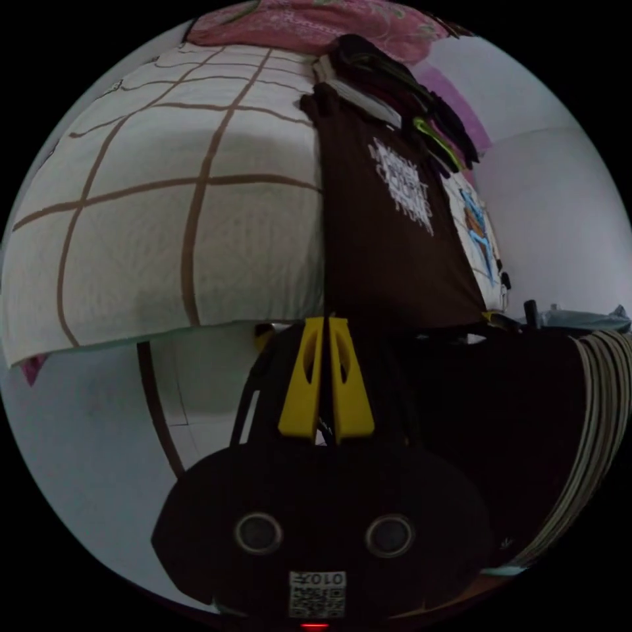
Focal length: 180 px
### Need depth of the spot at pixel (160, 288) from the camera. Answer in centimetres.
about 13.8 centimetres

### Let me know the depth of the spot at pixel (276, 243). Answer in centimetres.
about 19.5 centimetres

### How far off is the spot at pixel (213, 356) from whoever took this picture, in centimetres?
about 81.2 centimetres

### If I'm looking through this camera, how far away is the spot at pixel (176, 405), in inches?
about 27.2 inches

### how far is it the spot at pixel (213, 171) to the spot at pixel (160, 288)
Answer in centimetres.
about 15.0 centimetres

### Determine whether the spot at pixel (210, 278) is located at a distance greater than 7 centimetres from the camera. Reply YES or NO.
YES

